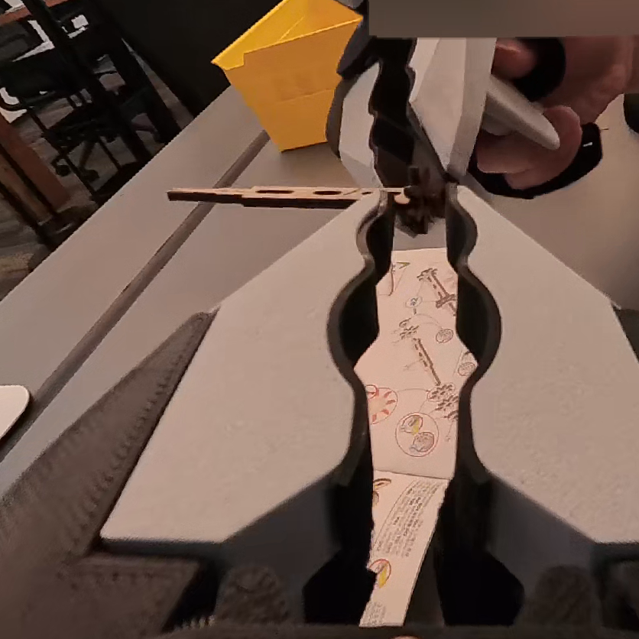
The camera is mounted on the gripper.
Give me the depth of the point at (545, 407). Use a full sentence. As far as I can tell, the point at (545, 407) is 7.7 centimetres from the camera.
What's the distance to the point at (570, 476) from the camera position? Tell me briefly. The depth of the point at (570, 476) is 6.9 centimetres.
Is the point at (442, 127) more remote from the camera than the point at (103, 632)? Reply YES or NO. YES
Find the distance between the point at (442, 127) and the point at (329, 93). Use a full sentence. The estimated distance from the point at (329, 93) to the point at (442, 127) is 40.4 centimetres.
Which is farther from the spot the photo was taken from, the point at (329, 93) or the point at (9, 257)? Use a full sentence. Seen from the camera, of the point at (329, 93) and the point at (9, 257) the further one is the point at (9, 257).
